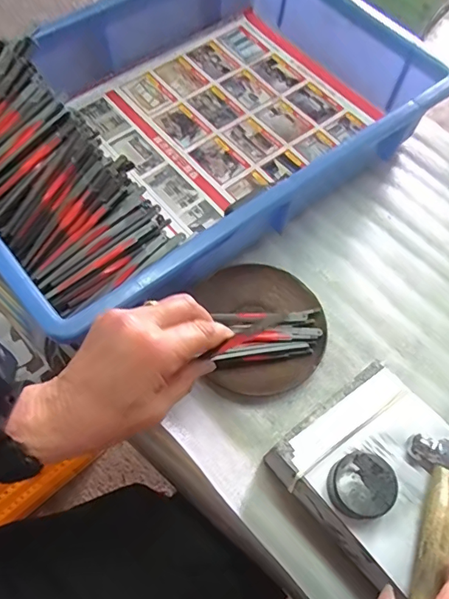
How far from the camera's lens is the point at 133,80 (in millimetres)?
536

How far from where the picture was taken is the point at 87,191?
0.38 meters

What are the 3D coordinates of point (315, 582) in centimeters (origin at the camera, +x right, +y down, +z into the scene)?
(6.1, 19.1, 30.8)

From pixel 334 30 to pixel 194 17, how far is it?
154mm

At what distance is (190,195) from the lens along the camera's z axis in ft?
1.53

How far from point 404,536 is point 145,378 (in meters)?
0.18

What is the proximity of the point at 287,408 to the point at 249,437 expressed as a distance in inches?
1.57

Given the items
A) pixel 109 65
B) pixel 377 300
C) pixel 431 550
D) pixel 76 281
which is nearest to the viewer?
pixel 431 550

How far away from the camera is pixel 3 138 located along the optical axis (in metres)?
0.39

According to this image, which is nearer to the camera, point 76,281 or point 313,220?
point 76,281

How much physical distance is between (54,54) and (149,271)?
0.27m

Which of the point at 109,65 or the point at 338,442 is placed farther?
the point at 109,65

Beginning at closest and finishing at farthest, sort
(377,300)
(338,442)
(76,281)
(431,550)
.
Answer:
(431,550), (338,442), (76,281), (377,300)

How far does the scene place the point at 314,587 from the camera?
30.6 centimetres

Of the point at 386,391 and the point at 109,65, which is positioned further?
the point at 109,65

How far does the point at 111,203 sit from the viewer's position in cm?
38.2

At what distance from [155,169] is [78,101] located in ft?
0.39

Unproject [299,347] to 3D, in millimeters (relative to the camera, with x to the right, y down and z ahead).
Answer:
(59, 40, 378)

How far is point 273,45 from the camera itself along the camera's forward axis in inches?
22.75

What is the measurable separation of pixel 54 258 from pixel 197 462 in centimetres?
19.3

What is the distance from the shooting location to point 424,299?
1.396ft

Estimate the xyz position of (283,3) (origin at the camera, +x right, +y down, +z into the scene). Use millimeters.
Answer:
(67, -331, 560)

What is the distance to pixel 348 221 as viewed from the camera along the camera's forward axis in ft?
1.51
